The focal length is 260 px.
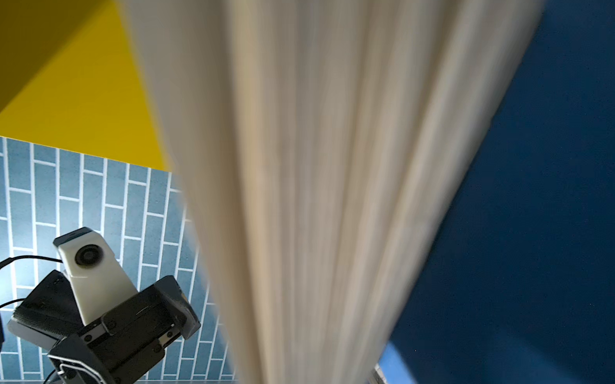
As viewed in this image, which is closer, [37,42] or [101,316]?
[37,42]

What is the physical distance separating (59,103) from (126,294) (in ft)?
0.544

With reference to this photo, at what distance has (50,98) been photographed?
0.663 feet

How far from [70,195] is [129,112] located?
47.2 cm

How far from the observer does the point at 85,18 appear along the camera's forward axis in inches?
7.64

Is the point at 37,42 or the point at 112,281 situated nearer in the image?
the point at 37,42

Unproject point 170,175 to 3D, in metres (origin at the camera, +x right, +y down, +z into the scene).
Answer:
(-0.301, -0.032, 0.573)

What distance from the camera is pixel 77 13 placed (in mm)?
192

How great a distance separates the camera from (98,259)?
0.766 ft

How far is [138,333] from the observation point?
238 millimetres

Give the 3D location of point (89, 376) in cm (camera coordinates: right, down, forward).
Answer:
(-18.0, 14.2, 20.2)

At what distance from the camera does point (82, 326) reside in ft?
0.876

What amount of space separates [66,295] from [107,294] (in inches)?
3.23

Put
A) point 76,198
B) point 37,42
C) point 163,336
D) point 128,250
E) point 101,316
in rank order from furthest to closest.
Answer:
point 128,250 > point 76,198 > point 163,336 > point 101,316 > point 37,42

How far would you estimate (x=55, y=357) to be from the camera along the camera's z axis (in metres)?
0.195

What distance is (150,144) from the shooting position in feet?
0.751

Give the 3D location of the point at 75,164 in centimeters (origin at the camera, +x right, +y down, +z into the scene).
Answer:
(-46.7, -5.1, 52.2)

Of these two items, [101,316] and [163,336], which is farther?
[163,336]

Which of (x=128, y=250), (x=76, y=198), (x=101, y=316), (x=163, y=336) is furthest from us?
(x=128, y=250)

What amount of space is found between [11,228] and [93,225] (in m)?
0.145

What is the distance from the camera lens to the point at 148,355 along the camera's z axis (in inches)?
9.32

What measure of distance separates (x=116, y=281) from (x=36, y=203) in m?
0.464

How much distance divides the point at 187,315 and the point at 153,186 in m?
0.424
